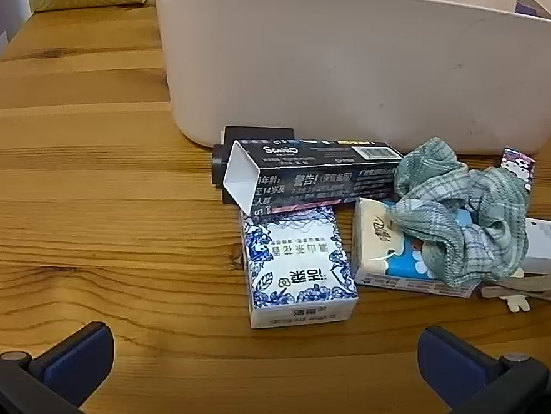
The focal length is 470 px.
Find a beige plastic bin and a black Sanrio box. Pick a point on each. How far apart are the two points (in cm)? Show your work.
Beige plastic bin: pixel (366, 57), depth ≈ 22.8 cm
Black Sanrio box: pixel (310, 177), depth ≈ 21.9 cm
Offset across the image ≈ 7.0 cm
Depth offset = 22.8 - 21.9 = 0.9 cm
Distance = √(offset across the image² + depth offset²) = √(7.0² + 0.9²) = 7.1 cm
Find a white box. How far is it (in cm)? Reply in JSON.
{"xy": [550, 242], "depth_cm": 24.0}
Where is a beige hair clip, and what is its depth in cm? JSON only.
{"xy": [520, 296], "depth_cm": 22.8}
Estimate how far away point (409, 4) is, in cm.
20.2
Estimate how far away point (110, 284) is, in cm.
22.6
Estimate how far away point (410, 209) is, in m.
0.207
